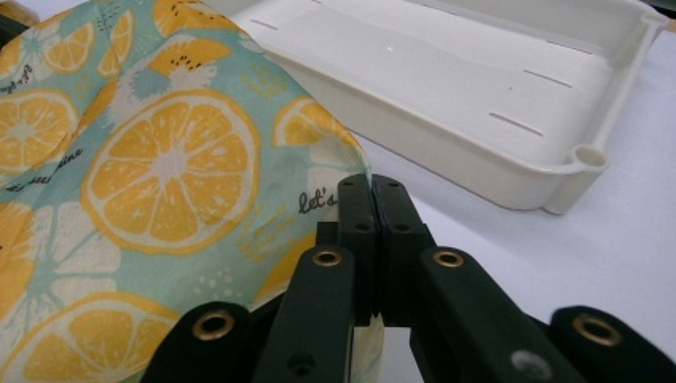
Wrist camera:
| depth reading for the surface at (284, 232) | 117 mm. |
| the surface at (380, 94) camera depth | 191 mm. |
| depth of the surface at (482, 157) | 169 mm. |
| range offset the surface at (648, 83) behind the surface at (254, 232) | 133 mm. |
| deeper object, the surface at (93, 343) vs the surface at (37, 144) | The surface at (37, 144). |
